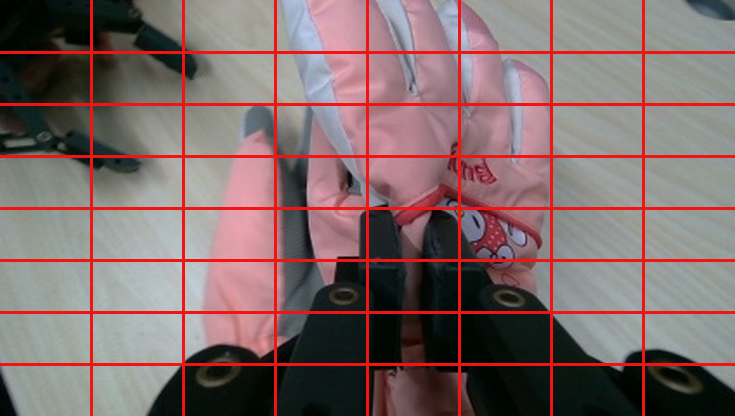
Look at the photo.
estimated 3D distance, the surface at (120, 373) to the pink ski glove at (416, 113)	0.219 m.
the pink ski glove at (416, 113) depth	0.091 m.
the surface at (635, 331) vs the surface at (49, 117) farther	The surface at (49, 117).
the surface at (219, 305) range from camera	0.202 m.
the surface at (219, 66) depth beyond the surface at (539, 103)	0.141 m.
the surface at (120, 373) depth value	0.206 m.
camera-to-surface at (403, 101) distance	0.090 m.
